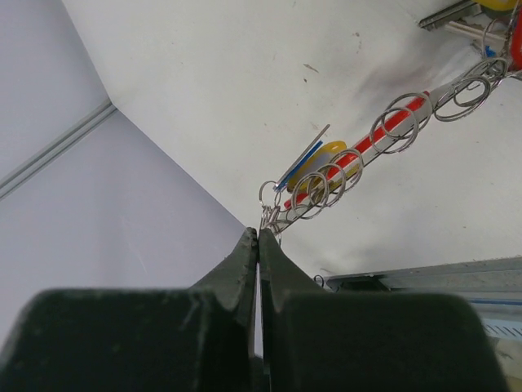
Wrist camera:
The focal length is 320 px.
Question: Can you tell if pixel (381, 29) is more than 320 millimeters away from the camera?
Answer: No.

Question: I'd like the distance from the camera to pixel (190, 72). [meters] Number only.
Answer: 0.42

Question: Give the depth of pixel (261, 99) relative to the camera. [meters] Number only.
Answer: 0.35

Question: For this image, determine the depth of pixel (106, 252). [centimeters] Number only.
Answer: 81

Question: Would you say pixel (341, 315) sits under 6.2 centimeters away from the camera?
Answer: Yes.

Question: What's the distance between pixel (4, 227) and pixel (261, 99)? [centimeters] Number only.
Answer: 80

